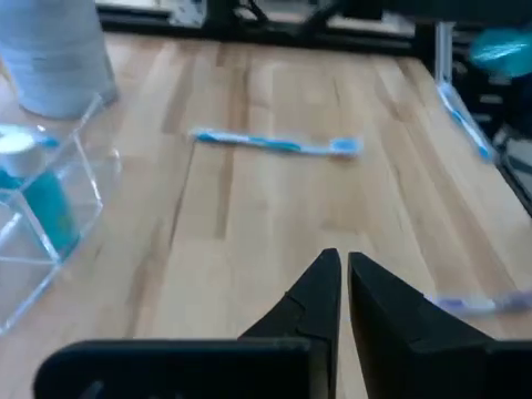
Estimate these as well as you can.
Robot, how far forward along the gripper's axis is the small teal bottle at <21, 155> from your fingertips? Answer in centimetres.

about 12.4cm

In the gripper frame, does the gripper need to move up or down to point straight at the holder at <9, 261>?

down

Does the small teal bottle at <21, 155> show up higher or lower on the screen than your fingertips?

higher

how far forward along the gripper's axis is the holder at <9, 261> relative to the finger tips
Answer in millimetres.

about 142mm

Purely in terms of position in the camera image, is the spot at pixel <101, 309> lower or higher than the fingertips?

lower

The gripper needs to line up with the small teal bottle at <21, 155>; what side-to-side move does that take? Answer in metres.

left 0.194m

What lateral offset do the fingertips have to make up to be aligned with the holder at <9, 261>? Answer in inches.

left 9.5in

